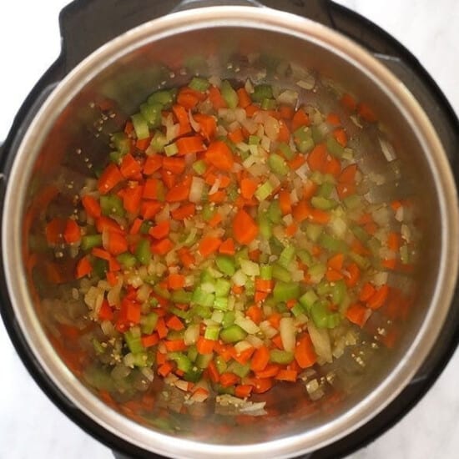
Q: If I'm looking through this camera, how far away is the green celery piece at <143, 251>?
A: 62.6 cm
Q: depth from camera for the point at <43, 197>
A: 57.8 cm
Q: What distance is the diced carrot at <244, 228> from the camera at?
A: 62.8 cm
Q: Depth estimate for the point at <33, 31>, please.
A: 63.5 cm
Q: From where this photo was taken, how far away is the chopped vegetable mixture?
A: 62.8 cm
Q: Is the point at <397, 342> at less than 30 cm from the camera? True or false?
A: false
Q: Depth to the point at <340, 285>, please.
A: 62.8 cm
